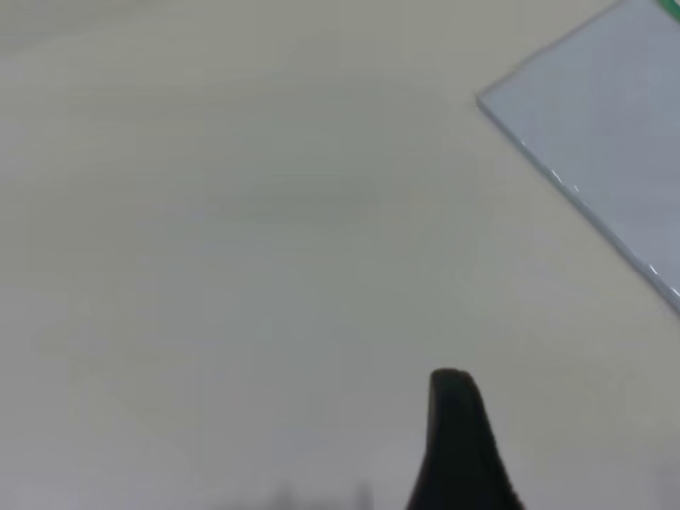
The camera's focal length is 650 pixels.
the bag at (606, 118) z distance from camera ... 59.0 centimeters
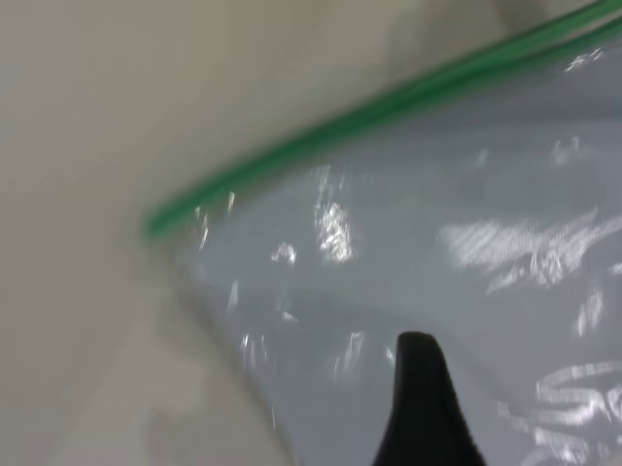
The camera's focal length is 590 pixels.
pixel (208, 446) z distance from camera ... 30.8 centimeters
